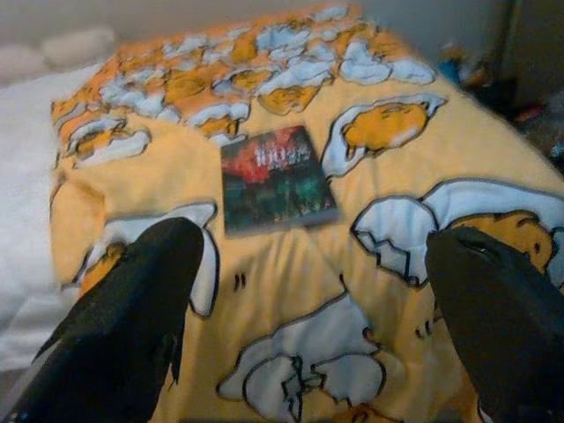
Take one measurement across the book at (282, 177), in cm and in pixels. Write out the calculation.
Real size ~ 13.7 cm
Endpoints: (223, 185), (322, 173)
Apparent size = sqrt((322 - 223)**2 + (185 - 173)**2) = 100 px
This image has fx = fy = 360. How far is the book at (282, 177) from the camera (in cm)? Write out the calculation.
Depth = focal length * real size / apparent size = 360 * 13.7 / 100 = 49.3 cm
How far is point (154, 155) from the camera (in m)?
0.56
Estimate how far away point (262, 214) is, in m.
0.45
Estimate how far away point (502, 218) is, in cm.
41.5
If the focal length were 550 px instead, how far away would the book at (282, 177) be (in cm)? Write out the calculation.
Depth = focal length * real size / apparent size = 550 * 13.7 / 100 = 75.3 cm
